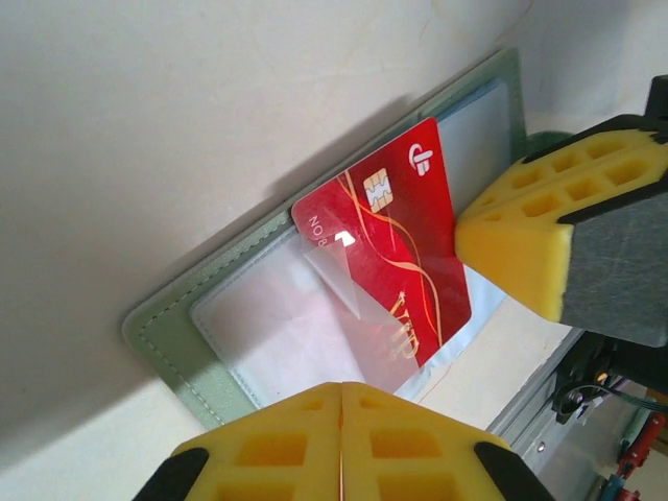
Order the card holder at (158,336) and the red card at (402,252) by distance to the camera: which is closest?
Measured from the camera, the closer of the card holder at (158,336) and the red card at (402,252) is the card holder.
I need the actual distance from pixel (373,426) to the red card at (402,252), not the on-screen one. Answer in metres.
The distance of pixel (373,426) from the red card at (402,252) is about 0.069m.
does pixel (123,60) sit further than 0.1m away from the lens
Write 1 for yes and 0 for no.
0
